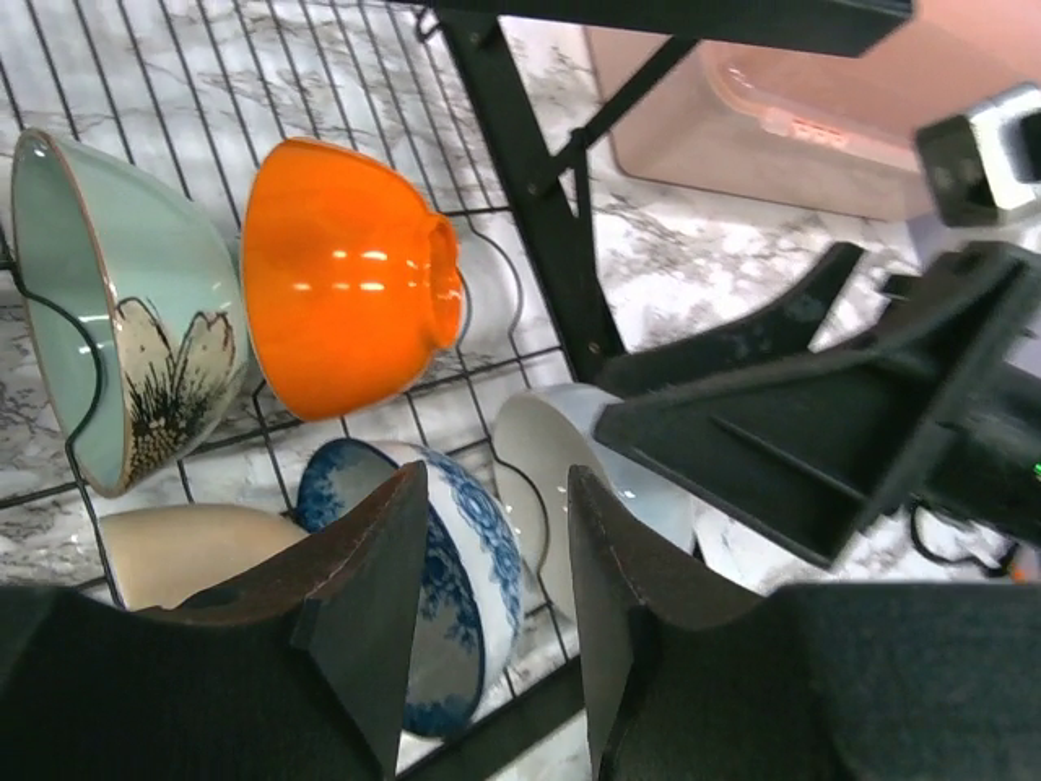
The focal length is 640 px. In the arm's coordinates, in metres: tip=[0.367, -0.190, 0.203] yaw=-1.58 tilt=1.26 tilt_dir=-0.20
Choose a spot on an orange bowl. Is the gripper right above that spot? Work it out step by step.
Orange bowl: at (352, 285)
Going straight down, the gripper lands at: (305, 549)
Error right in the picture: about -0.019 m (measured parallel to the ground, though from here the point appears right of the landing spot)
Error up in the picture: about 0.081 m
Picture right, in the arm's axes = (cos(yaw), sin(yaw)) = (cos(-1.58), sin(-1.58)) = (-0.009, -1.000)
Picture up, in the arm's axes = (-sin(yaw), cos(yaw)) = (1.000, -0.009)
Move = error right * picture right + error up * picture up = -0.019 * (-0.009, -1.000) + 0.081 * (1.000, -0.009) = (0.081, 0.018) m
Target = tip + move = (0.367, -0.190) + (0.081, 0.018) = (0.448, -0.172) m
Length of the move = sqrt(0.081^2 + 0.018^2) = 0.083 m
Lined up (within 0.02 m)? 0.083 >= 0.02, so no
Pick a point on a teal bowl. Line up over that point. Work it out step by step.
Teal bowl: at (114, 248)
Going straight down, the gripper lands at: (305, 549)
Error right in the picture: about -0.089 m
Error up in the picture: about 0.064 m
Picture right, in the arm's axes = (cos(yaw), sin(yaw)) = (cos(-1.58), sin(-1.58)) = (-0.009, -1.000)
Picture up, in the arm's axes = (-sin(yaw), cos(yaw)) = (1.000, -0.009)
Move = error right * picture right + error up * picture up = -0.089 * (-0.009, -1.000) + 0.064 * (1.000, -0.009) = (0.065, 0.088) m
Target = tip + move = (0.367, -0.190) + (0.065, 0.088) = (0.432, -0.102) m
Length of the move = sqrt(0.065^2 + 0.088^2) = 0.109 m
Lined up before moving (within 0.02 m)? 0.109 >= 0.02, so no
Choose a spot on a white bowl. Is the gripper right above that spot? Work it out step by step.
White bowl: at (544, 427)
Going straight down, the gripper lands at: (305, 549)
Error right in the picture: about 0.092 m
Error up in the picture: about 0.058 m
Picture right, in the arm's axes = (cos(yaw), sin(yaw)) = (cos(-1.58), sin(-1.58)) = (-0.009, -1.000)
Picture up, in the arm's axes = (-sin(yaw), cos(yaw)) = (1.000, -0.009)
Move = error right * picture right + error up * picture up = 0.092 * (-0.009, -1.000) + 0.058 * (1.000, -0.009) = (0.057, -0.093) m
Target = tip + move = (0.367, -0.190) + (0.057, -0.093) = (0.424, -0.283) m
Length of the move = sqrt(0.057^2 + (-0.093)^2) = 0.109 m
Lined up (within 0.02 m)? 0.109 >= 0.02, so no
